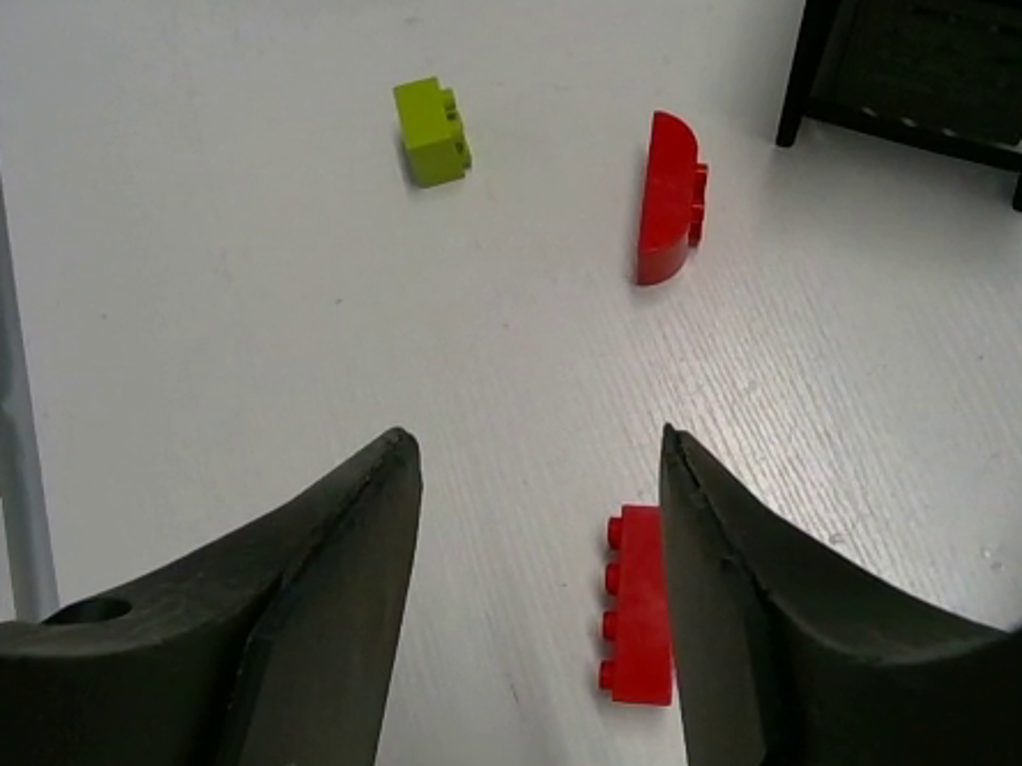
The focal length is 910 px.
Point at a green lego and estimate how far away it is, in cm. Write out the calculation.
Location: (433, 141)
Opposite edges: (418, 80), (446, 182)
Apparent size = √((446 - 418)² + (182 - 80)²) = 106 px
Real size ≈ 4.3 cm
Depth = focal length · real size / apparent size = 910 · 4.3 / 106 = 36.9 cm
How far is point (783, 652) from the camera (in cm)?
6.9
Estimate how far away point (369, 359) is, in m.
0.37
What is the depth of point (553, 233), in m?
0.38
